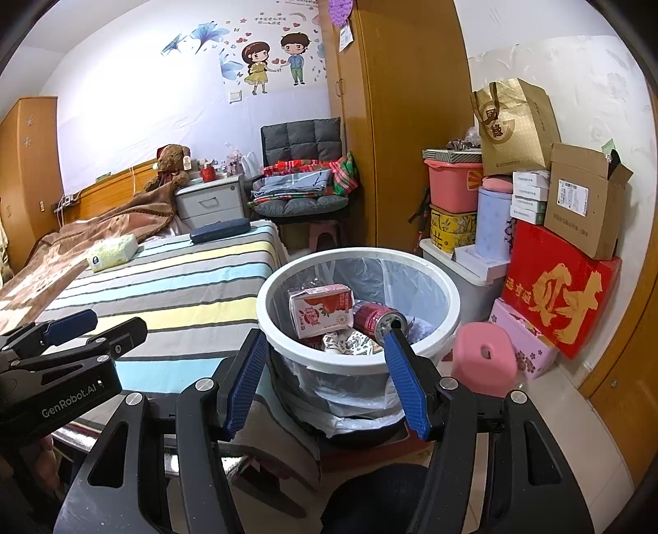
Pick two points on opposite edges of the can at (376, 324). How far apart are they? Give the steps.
Physical size ≈ 4.2 cm
Endpoints: (369, 336), (388, 307)
Size in pixels = sqrt((388 - 369)^2 + (336 - 307)^2) = 35 px
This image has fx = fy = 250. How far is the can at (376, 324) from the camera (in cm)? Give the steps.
Depth = focal length * physical size / size in pixels = 250 * 4.2 / 35 = 30.0 cm
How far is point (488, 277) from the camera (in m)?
0.734
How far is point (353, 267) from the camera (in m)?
0.399
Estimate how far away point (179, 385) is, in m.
0.185
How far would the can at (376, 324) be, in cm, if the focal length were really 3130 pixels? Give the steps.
Depth = focal length * physical size / size in pixels = 3130 * 4.2 / 35 = 375.6 cm
